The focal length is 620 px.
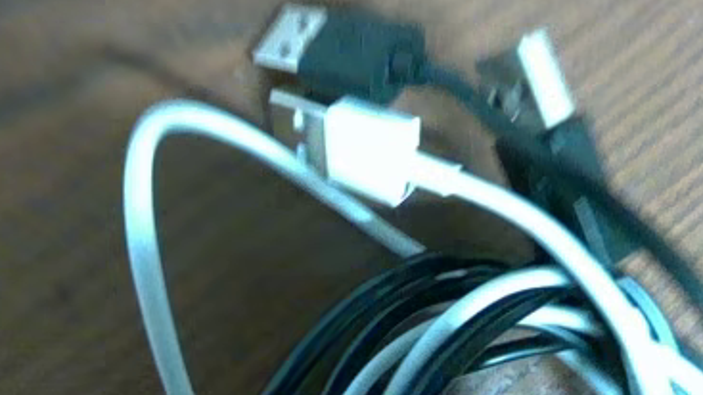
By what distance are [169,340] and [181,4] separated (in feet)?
0.19

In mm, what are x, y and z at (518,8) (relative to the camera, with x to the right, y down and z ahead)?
(32, -36, 122)

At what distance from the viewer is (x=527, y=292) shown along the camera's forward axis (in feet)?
0.30

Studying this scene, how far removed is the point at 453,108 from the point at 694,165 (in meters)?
0.05

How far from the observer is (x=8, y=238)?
104 mm

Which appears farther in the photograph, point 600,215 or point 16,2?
point 16,2

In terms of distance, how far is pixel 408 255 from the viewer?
0.11 metres

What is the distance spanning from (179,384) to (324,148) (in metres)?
0.05

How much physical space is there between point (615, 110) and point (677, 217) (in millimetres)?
24

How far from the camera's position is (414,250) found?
112 millimetres

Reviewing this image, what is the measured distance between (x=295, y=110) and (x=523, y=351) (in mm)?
55

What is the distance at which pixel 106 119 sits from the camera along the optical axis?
0.358ft

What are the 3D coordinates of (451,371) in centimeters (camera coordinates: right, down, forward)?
(1.5, 2.6, 9.3)

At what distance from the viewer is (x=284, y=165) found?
11.0cm

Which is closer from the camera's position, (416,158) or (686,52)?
(416,158)

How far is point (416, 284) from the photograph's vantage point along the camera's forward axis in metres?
0.10

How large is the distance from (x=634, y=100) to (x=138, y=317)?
0.10m

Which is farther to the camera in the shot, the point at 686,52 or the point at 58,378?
the point at 686,52

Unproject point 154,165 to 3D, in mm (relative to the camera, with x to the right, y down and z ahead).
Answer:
(-34, -5, 109)

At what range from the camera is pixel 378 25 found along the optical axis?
0.332 ft

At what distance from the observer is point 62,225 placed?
10.6 cm
